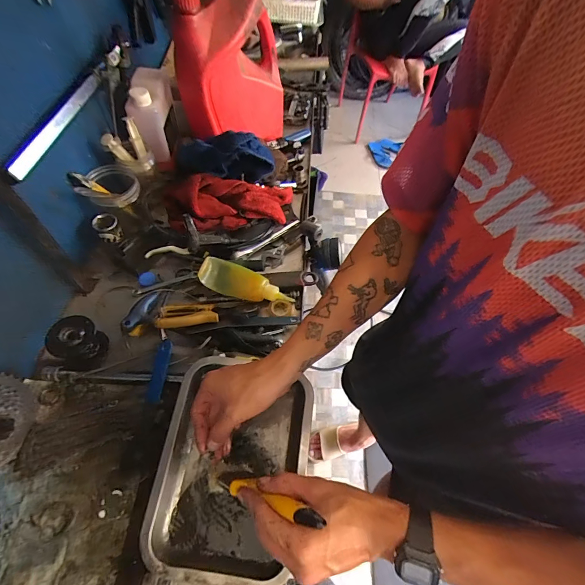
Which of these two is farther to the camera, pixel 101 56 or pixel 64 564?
pixel 101 56

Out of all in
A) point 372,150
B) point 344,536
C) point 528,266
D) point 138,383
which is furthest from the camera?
point 372,150

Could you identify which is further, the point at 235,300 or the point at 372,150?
the point at 372,150

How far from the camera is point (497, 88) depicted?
0.23 m

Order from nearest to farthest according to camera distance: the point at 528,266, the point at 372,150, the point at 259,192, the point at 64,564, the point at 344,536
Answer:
1. the point at 528,266
2. the point at 344,536
3. the point at 64,564
4. the point at 259,192
5. the point at 372,150

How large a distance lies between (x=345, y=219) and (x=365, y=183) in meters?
0.39

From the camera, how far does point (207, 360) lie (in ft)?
1.57

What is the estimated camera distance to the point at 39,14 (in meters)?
0.45

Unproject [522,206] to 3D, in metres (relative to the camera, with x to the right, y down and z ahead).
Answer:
(0.164, -0.061, 0.231)

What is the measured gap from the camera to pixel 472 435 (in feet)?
1.08

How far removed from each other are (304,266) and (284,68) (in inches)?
26.67

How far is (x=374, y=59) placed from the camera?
1.87m

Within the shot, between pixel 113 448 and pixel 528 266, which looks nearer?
pixel 528 266

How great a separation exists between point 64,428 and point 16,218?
0.30 meters

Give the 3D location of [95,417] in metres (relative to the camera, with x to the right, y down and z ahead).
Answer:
(-0.291, 0.185, 0.480)

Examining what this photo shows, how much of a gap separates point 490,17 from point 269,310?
0.46m

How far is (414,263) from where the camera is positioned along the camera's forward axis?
1.307 feet

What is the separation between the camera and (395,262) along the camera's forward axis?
398 mm

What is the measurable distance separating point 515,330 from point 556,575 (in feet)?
0.64

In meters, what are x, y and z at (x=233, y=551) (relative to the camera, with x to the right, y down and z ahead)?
(-0.074, 0.326, 0.409)

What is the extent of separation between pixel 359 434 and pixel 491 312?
1091mm

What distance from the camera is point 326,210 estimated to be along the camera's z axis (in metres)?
1.99

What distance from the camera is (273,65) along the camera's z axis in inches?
27.54
